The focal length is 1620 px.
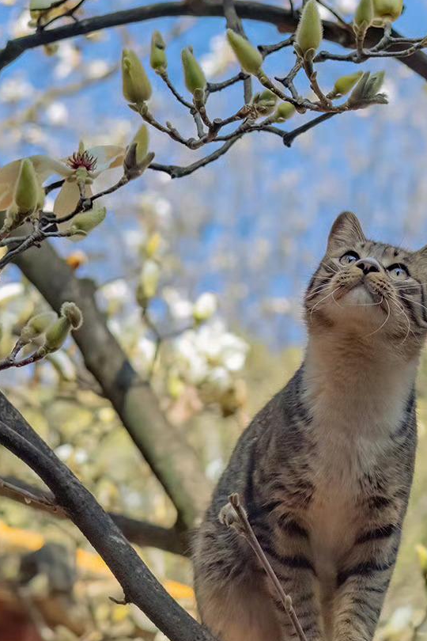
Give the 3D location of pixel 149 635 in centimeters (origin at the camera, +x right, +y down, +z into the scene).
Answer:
(-17, 83, 427)

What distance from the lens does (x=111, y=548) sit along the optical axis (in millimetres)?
2046

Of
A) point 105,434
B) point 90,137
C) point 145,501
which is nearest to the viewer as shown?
point 105,434

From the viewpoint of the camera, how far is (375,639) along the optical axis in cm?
348

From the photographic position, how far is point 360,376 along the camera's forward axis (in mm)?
3065

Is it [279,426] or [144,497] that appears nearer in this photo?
[279,426]

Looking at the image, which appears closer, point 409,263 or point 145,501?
point 409,263

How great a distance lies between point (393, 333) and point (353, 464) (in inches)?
10.3

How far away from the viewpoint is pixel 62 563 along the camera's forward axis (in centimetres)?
422

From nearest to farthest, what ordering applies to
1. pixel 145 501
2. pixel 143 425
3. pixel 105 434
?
pixel 143 425, pixel 105 434, pixel 145 501

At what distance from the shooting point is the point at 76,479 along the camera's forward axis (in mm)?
2058

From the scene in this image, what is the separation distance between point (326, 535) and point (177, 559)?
3950 mm

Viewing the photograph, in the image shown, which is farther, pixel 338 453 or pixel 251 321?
pixel 251 321

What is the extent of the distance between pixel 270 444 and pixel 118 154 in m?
1.01

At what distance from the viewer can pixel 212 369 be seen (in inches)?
180

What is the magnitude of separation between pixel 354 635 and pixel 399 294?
0.64m

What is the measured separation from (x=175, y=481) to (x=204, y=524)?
0.44m

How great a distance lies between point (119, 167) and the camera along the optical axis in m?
2.40

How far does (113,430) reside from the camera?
5421 millimetres

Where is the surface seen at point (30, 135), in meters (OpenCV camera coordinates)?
(-0.92, -0.93, 8.17)

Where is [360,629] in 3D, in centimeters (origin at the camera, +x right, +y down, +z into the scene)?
(26, 56, 290)

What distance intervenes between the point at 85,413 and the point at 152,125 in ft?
11.7

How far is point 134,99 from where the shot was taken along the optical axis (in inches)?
86.3
